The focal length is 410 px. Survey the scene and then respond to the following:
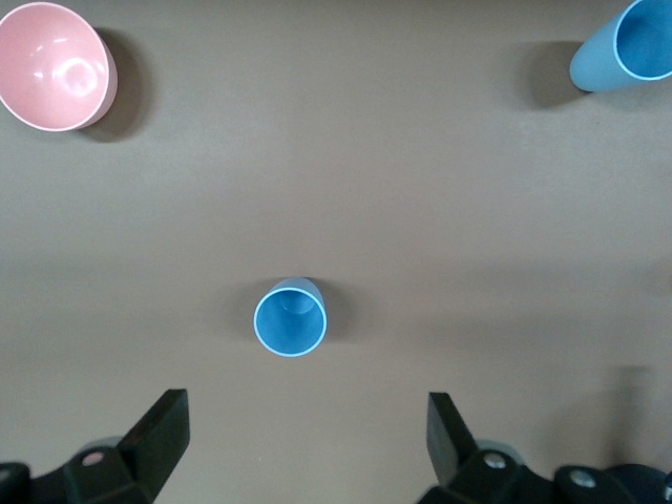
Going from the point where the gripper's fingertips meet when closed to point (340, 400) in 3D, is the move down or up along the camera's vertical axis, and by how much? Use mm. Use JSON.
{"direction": "down", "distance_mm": 146}

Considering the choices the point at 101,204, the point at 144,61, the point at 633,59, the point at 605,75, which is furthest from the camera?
the point at 101,204

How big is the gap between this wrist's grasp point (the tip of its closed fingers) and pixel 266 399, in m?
0.44

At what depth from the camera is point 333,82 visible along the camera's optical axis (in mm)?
496

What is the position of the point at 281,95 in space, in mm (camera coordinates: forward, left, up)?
(500, 70, 196)

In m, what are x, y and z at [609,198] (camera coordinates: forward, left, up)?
(0.510, -0.343, 0.069)

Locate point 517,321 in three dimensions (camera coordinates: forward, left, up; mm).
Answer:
(541, -239, -91)

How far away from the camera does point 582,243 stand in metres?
0.52

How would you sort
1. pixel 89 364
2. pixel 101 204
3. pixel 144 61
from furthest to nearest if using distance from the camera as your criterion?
pixel 89 364
pixel 101 204
pixel 144 61

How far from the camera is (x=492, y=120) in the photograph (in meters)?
0.50

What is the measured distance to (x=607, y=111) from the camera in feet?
1.62

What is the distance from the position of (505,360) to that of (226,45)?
1.785 ft

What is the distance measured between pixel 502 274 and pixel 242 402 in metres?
0.40

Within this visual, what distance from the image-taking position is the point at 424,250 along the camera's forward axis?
1.733 feet

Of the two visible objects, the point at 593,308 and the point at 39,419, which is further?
the point at 39,419

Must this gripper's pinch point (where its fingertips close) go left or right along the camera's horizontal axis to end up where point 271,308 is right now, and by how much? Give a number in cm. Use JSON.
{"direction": "left", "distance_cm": 7.2}

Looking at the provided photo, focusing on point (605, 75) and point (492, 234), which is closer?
point (605, 75)

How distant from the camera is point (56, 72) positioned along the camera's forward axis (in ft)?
1.61

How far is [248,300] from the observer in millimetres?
547

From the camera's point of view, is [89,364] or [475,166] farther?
[89,364]

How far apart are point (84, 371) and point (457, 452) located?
24.20 inches

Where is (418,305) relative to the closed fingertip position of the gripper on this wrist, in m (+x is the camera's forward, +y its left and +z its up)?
(0.377, -0.117, -0.009)

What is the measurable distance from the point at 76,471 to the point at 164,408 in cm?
3.3

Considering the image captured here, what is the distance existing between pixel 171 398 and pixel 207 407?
0.49 m

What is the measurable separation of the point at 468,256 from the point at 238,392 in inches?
14.42

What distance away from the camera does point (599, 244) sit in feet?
1.71

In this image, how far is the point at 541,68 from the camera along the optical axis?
48.6 cm
